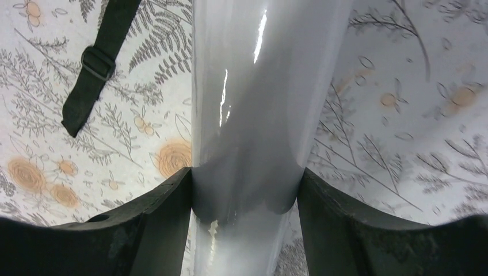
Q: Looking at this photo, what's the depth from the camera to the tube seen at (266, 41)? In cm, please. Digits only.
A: 9.0
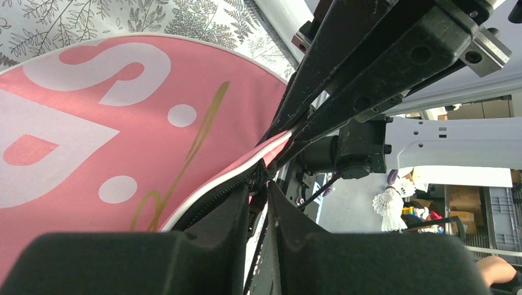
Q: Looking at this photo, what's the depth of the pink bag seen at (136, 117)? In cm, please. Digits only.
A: 18.7
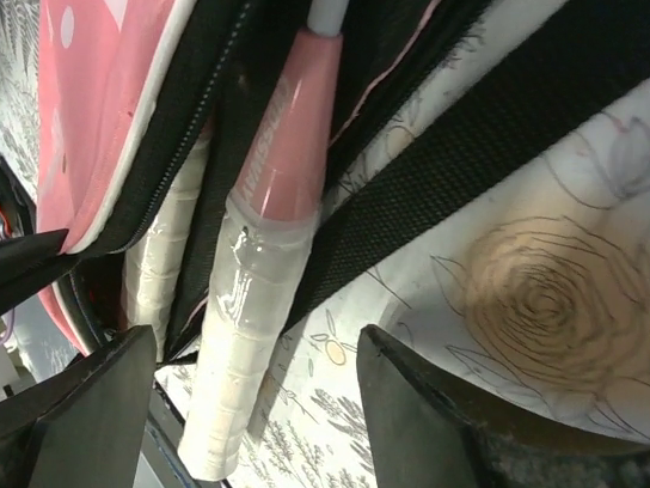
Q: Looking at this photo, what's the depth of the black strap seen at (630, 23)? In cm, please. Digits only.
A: 8.1
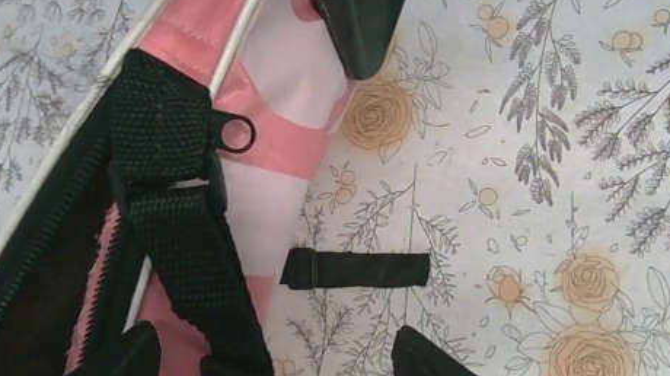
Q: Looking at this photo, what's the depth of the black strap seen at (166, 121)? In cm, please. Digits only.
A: 13.0
